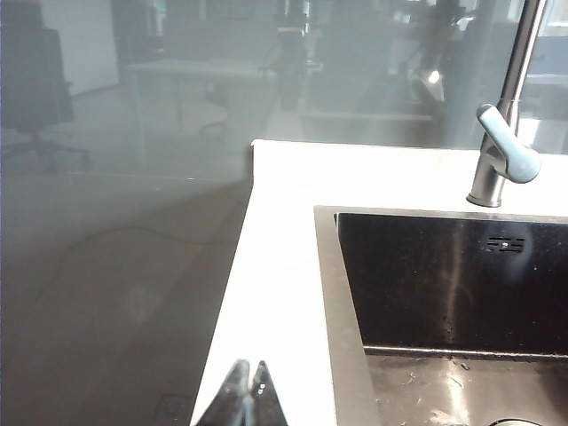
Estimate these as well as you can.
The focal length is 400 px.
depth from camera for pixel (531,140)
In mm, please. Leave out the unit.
616
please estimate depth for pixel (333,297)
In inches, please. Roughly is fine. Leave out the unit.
13
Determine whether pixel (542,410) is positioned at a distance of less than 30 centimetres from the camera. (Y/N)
N
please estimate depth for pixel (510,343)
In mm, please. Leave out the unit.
571
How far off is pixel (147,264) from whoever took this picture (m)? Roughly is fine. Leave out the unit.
0.69
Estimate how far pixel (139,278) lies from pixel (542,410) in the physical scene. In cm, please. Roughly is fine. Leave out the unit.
62
